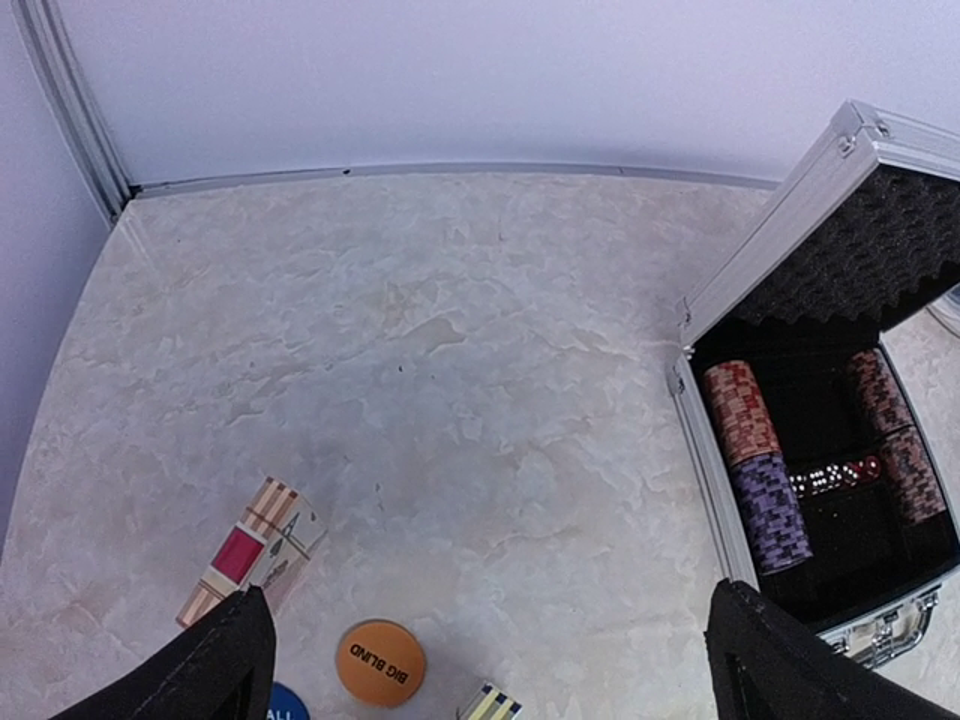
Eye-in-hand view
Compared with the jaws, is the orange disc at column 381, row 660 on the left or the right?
The answer is left.
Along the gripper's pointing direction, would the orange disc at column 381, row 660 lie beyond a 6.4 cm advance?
Yes.
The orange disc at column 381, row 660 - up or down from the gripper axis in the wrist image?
Down from the camera's view.
